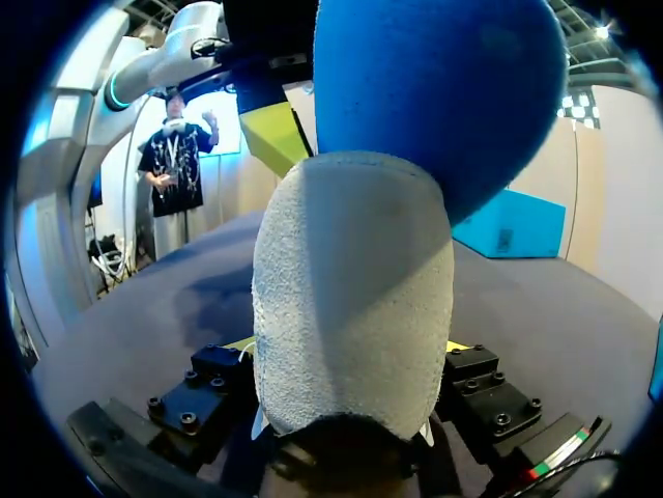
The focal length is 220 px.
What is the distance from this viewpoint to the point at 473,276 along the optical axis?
0.936ft

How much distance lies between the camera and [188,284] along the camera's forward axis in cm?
23.1

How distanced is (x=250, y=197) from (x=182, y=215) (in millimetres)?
711

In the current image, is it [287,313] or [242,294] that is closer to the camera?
[287,313]

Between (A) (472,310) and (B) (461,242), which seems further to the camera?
(B) (461,242)

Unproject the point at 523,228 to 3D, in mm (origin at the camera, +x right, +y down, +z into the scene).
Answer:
(375, -56, 346)

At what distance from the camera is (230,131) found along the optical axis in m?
1.52

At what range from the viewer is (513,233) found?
0.35 metres

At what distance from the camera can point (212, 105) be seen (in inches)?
53.56

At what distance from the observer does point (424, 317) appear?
0.181 feet

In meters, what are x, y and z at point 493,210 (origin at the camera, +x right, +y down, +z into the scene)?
(0.283, -0.087, 0.343)

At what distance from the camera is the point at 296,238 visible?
0.06 meters

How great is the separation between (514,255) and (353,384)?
477 millimetres

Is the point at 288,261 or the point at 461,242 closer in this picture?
the point at 288,261

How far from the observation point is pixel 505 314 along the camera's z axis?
188 millimetres

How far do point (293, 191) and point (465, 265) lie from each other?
13.78 inches

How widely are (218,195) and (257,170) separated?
429 mm

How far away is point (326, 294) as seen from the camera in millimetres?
53

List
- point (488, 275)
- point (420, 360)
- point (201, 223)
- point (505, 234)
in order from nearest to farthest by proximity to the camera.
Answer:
point (420, 360)
point (488, 275)
point (505, 234)
point (201, 223)

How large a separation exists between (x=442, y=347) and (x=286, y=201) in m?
0.06

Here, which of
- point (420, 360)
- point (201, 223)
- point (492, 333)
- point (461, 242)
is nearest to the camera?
point (420, 360)

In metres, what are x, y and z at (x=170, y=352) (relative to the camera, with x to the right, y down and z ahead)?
(-0.144, 0.079, 0.122)

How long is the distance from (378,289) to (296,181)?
0.128 feet
